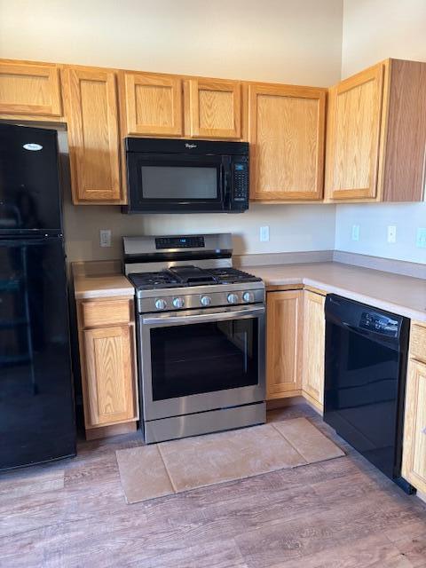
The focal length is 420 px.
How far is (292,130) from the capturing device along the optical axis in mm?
2742

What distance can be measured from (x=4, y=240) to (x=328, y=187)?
203 centimetres

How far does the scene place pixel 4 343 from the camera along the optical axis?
2.00 m

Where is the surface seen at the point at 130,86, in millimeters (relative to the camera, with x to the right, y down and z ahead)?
(-472, -1135, 2396)

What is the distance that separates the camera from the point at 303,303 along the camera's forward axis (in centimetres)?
263

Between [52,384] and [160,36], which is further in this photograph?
[160,36]

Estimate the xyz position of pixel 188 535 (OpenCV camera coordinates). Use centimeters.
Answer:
(-10, 105, 174)

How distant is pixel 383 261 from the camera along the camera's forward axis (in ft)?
9.04

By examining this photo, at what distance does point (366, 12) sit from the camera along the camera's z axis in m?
2.83

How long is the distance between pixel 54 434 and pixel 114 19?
2.48 metres

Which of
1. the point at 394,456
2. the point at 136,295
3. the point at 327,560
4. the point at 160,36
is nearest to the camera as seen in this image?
the point at 327,560

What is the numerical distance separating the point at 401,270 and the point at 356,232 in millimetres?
562

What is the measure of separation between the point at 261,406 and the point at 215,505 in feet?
2.59

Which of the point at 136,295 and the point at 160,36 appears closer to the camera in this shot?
the point at 136,295

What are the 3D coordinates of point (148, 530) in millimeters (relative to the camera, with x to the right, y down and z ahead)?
(-273, 1047, 1772)

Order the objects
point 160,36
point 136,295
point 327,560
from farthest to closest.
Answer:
point 160,36 > point 136,295 > point 327,560

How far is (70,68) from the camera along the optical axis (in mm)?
2293

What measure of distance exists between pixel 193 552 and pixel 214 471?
510 mm

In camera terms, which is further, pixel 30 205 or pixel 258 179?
pixel 258 179

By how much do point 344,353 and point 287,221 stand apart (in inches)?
51.2

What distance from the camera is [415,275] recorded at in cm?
250

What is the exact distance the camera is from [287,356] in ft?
8.79

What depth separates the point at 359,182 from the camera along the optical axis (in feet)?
8.25
